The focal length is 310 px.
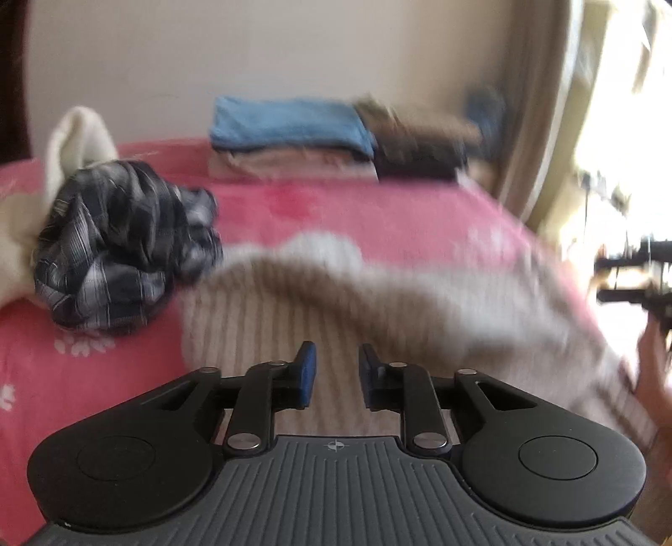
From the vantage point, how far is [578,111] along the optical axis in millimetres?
1140

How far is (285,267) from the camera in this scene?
0.878ft

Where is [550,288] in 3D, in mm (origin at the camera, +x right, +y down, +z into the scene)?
(261, 16, 324)

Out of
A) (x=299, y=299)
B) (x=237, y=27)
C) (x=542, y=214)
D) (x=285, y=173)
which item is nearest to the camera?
(x=299, y=299)

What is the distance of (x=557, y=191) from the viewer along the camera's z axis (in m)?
1.42

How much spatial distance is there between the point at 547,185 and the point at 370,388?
6.181 feet

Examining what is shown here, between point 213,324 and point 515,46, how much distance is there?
187.3 cm

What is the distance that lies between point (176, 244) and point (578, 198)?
2041 mm

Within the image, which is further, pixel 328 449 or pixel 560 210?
pixel 560 210

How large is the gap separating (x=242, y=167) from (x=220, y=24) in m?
1.05

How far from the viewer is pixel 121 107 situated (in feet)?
3.38

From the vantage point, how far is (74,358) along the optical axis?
0.642 ft

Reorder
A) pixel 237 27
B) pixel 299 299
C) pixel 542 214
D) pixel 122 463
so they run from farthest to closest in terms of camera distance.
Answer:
pixel 542 214 → pixel 237 27 → pixel 299 299 → pixel 122 463

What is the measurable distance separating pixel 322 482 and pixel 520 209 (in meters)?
1.74

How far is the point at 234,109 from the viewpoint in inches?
19.71

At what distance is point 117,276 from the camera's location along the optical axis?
218 millimetres

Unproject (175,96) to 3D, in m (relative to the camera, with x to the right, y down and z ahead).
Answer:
(-0.708, -0.783, 1.093)

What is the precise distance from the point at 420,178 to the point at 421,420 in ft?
1.92

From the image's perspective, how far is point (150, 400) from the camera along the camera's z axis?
7.1 centimetres

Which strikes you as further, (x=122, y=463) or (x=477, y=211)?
(x=477, y=211)

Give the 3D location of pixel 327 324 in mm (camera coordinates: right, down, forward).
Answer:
(-7, 38, 248)

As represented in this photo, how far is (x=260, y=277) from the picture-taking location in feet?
0.88
